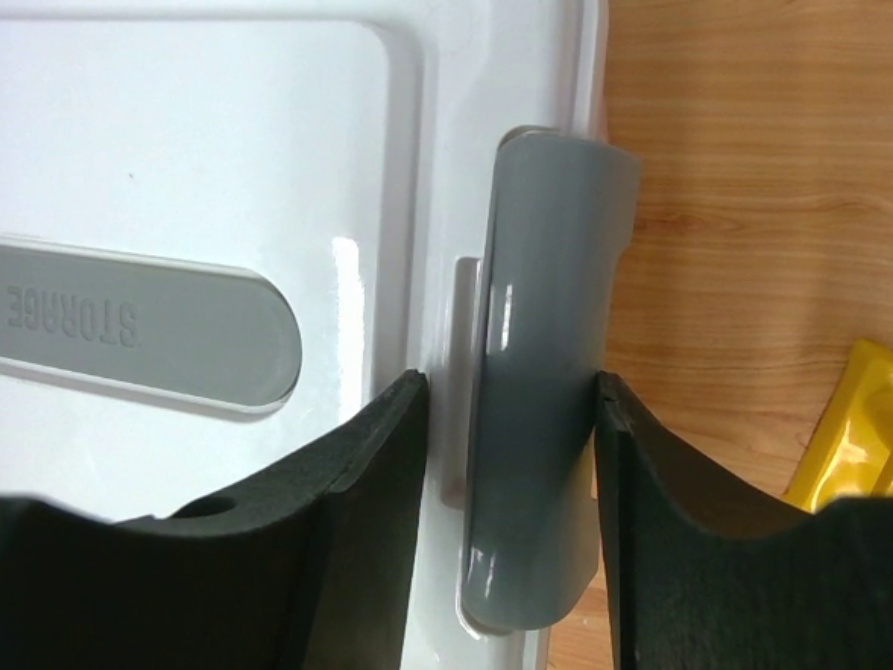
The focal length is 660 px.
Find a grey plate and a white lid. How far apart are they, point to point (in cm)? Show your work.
Grey plate: at (97, 324), depth ≈ 16.6 cm
White lid: at (128, 125), depth ≈ 15.7 cm
Gap in the image plane ≈ 5.0 cm
Depth gap = 16.6 - 15.7 = 0.9 cm
Distance = sqrt(gap in the image plane^2 + depth gap^2) = sqrt(5.0^2 + 0.9^2) = 5.1 cm
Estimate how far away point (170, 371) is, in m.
0.161
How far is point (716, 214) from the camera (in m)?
0.268
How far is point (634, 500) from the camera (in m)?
0.086
